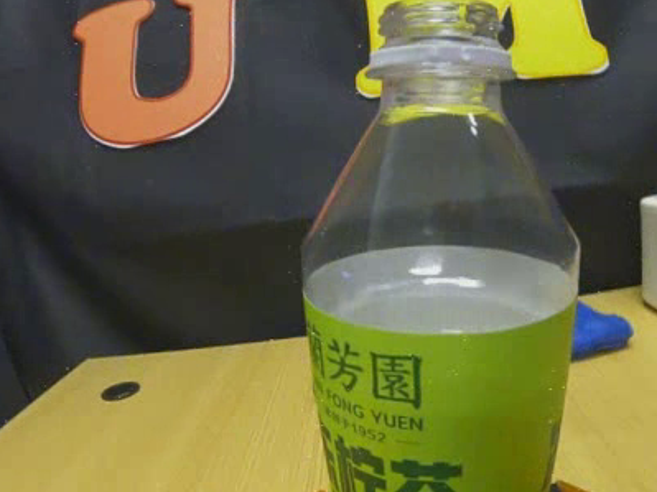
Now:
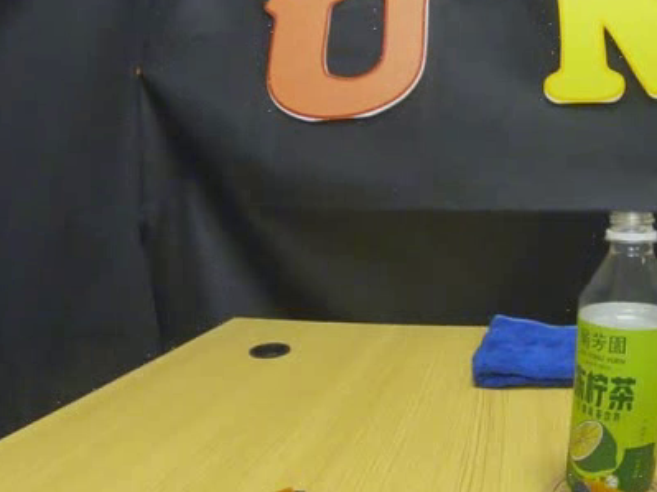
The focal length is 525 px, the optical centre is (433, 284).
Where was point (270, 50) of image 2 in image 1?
[81, 77]
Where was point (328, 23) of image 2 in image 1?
[136, 42]
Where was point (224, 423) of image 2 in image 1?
[86, 474]
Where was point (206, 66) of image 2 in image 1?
[24, 102]
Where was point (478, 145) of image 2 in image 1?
[291, 151]
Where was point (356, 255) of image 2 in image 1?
[189, 278]
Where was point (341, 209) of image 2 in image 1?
[166, 234]
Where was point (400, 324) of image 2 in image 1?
[246, 342]
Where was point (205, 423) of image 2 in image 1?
[69, 477]
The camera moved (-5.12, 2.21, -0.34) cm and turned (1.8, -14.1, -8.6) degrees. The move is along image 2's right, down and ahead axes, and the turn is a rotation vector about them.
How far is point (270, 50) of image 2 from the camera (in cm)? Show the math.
Match in image 1: (81, 77)
Lens distortion: too large to triangulate
Depth ≈ 73.5 cm
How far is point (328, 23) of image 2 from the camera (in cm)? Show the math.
Match in image 1: (136, 42)
Lens distortion: too large to triangulate
Depth ≈ 71.4 cm
